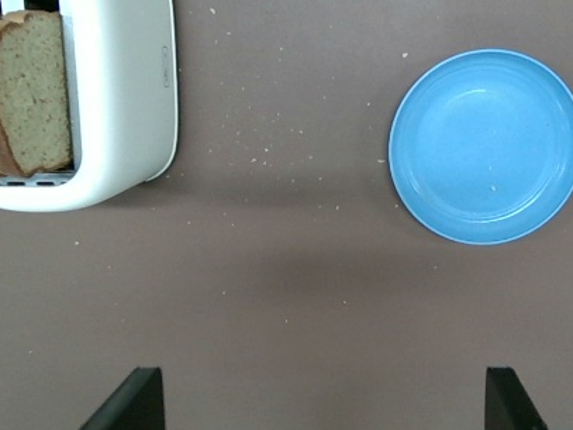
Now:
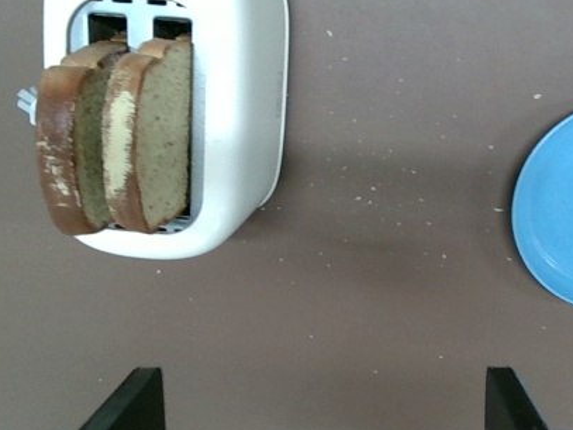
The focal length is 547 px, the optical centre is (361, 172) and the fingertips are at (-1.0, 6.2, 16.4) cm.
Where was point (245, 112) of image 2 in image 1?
[117, 73]
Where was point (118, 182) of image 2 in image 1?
out of view
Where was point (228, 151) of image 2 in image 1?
[104, 108]
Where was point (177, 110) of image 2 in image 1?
[47, 72]
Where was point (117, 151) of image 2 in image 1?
out of view
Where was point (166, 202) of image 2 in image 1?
[43, 152]
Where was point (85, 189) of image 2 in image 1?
out of view
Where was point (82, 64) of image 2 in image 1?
out of view
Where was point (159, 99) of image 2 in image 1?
[23, 58]
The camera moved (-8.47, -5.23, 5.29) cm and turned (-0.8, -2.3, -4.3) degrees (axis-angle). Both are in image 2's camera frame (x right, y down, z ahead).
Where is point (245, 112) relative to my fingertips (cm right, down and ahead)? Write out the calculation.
In image 1: (117, 73)
Lens distortion: small
Corrected for the turn = (117, 73) rotated by (0.8, 2.3, 4.3) degrees = (150, 50)
Shift in x = 150 − 245 = -95 px
Pixels from centre = 150 − 361 = -211 px
Depth = (focal length × move right − pixels from centre × move ahead) ÷ shift = (547 × (-8.47) − (-211) × 5.29) ÷ (-95) = (-4633.09 − (-1116.19)) ÷ (-95) = -3516.9 ÷ (-95) = 37.0 cm
Right of the camera = (x − centre x) × depth ÷ focal length = (245 − 361) × 37.0 ÷ 547 = -7.8 cm
Down from the camera = (y − centre y) × depth ÷ focal length = (112 − 172) × 37.0 ÷ 547 = -4.1 cm
Offset = (right, down, depth) − fingertips = (-7.8, -4.1, 37.0) − (-1.0, 6.2, 16.4) = (-6.8, -10.3, 20.6) cm
Would the fingertips close on that exact spot? no
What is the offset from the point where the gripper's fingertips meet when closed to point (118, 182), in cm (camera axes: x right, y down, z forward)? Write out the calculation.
In image 1: out of view, so can't triangulate
Depth ≈ 28.2 cm
Right of the camera = (x − centre x) × depth ÷ focal length = (118 − 361) × 28.2 ÷ 547 = -12.5 cm
Down from the camera = (y − centre y) × depth ÷ focal length = (182 − 172) × 28.2 ÷ 547 = 0.5 cm
Offset = (right, down, depth) − fingertips = (-12.5, 0.5, 28.2) − (-1.0, 6.2, 16.4) = (-11.5, -5.7, 11.8) cm
Would the fingertips close on that exact spot? no
